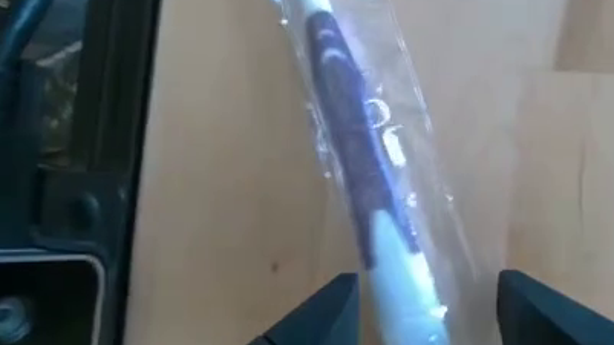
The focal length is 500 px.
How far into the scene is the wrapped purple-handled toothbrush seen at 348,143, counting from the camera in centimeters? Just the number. 11.0
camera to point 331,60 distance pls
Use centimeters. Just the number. 11.3
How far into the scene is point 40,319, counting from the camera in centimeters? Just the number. 10.9
